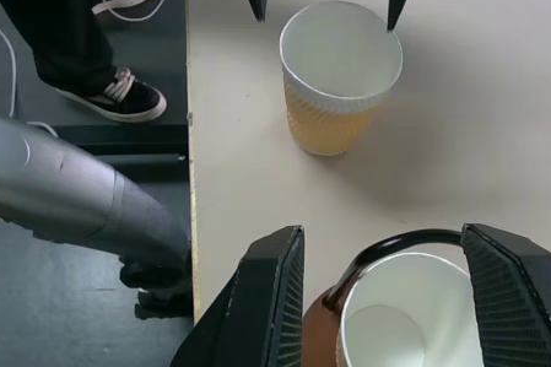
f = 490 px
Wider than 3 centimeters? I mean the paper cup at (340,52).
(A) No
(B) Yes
(B)
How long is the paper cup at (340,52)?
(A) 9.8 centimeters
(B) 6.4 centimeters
(A)
